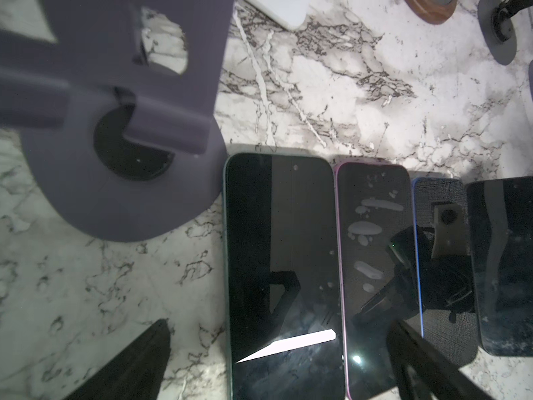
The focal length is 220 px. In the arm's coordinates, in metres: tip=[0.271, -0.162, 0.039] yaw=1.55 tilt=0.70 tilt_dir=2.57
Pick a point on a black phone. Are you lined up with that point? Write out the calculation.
Black phone: pixel (282, 263)
Spot straight below the gripper: (254, 313)
Offset right in the picture ≈ 0.017 m
Offset up in the picture ≈ 0.023 m
Picture right, in the arm's axes = (cos(yaw), sin(yaw)) = (cos(1.55), sin(1.55)) = (0.021, 1.000)
Picture up, in the arm's axes = (-sin(yaw), cos(yaw)) = (-1.000, 0.021)
Move = offset right · picture right + offset up · picture up = 0.017 · (0.021, 1.000) + 0.023 · (-1.000, 0.021) = (-0.023, 0.017) m
New position = tip + move = (0.271, -0.162) + (-0.023, 0.017) = (0.248, -0.145) m
Length of the move = √((-0.023)² + 0.017²) = 0.029 m
Lined up (within 0.02 m)? 0.029 ≥ 0.02, so no
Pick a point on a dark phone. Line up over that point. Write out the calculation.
Dark phone: pixel (515, 240)
Spot straight below the gripper: (254, 313)
Offset right in the picture ≈ 0.228 m
Offset up in the picture ≈ 0.034 m
Picture right, in the arm's axes = (cos(yaw), sin(yaw)) = (cos(1.55), sin(1.55)) = (0.021, 1.000)
Picture up, in the arm's axes = (-sin(yaw), cos(yaw)) = (-1.000, 0.021)
Move = offset right · picture right + offset up · picture up = 0.228 · (0.021, 1.000) + 0.034 · (-1.000, 0.021) = (-0.029, 0.229) m
New position = tip + move = (0.271, -0.162) + (-0.029, 0.229) = (0.242, 0.067) m
Length of the move = √((-0.029)² + 0.229²) = 0.231 m
Already lined up (within 0.02 m)? 0.231 ≥ 0.02, so no
